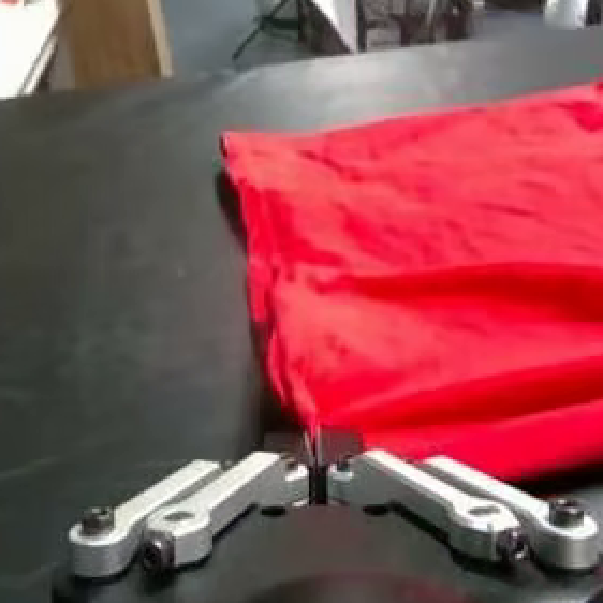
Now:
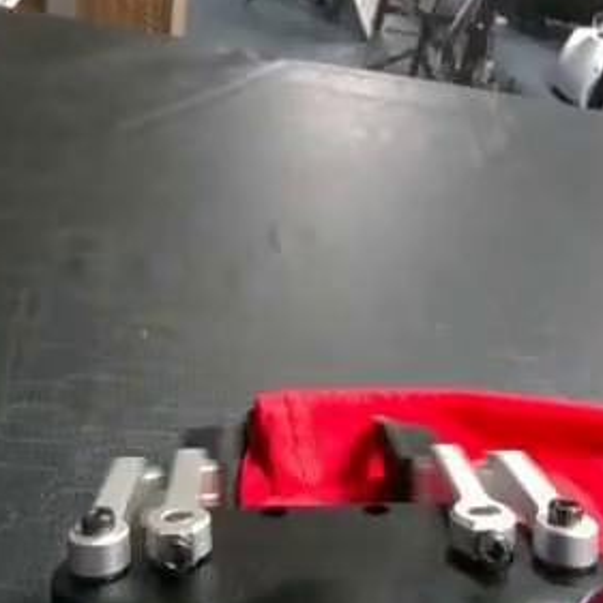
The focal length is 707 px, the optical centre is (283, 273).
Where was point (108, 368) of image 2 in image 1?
[159, 303]
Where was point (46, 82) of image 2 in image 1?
[65, 137]
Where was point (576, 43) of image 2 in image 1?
[555, 0]
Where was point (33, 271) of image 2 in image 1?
[88, 260]
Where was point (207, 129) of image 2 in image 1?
[201, 135]
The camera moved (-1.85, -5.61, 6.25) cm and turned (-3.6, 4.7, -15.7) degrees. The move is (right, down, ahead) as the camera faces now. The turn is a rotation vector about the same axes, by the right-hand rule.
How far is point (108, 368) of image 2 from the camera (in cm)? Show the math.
Same point in image 1: (159, 303)
Lens distortion: small
With the camera's turn undone = (159, 303) rotated by (3.6, -4.7, 15.7) degrees = (101, 216)
Shift in y = 216 - 368 = -152 px
Pixels from centre = 216 - 273 = -57 px
Depth = (focal length × move down - pixels from centre × move ahead) / shift = (707 × (-5.61) - (-57) × 6.25) / (-152) = (-3966.27 - (-356.25)) / (-152) = -3610.02 / (-152) = 23.8 cm
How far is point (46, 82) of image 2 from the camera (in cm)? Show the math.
Same point in image 1: (65, 137)
Lens distortion: small
With the camera's turn undone = (65, 137) rotated by (3.6, -4.7, 15.7) degrees = (50, 22)
Shift in y = 22 - 82 = -60 px
Pixels from centre = 22 - 273 = -251 px
Depth = (focal length × move down - pixels from centre × move ahead) / shift = (707 × (-5.61) - (-251) × 6.25) / (-60) = (-3966.27 - (-1568.75)) / (-60) = -2397.52 / (-60) = 40.0 cm
